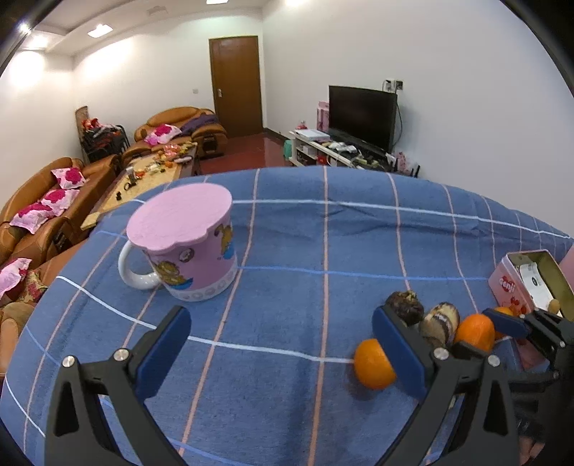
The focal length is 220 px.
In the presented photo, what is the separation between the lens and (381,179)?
10.16 inches

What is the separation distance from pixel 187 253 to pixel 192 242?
0.02 m

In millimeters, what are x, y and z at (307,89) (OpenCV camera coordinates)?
(332, -1915, 2193)

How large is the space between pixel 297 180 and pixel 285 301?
153 mm

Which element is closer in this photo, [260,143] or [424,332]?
[424,332]

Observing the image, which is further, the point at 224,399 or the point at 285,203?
the point at 285,203

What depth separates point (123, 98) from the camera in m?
2.40

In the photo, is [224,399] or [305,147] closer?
[224,399]

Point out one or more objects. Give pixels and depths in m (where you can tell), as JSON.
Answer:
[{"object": "orange", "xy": [373, 364], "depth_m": 0.124}, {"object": "tin", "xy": [527, 283]}, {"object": "pink mug", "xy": [187, 251], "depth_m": 0.159}]

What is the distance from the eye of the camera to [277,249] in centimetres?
24.9

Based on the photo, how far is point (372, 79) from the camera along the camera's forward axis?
127.9 cm

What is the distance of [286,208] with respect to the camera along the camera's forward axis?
10.45 inches

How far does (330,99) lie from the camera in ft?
5.33

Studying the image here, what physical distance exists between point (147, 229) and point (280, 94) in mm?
3644

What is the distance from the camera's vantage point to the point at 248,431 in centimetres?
10.8

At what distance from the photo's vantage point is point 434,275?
20.9 cm

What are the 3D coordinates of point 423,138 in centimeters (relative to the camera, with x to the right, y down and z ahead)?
(94.7, -70.7, 110.2)

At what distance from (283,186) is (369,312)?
0.18m
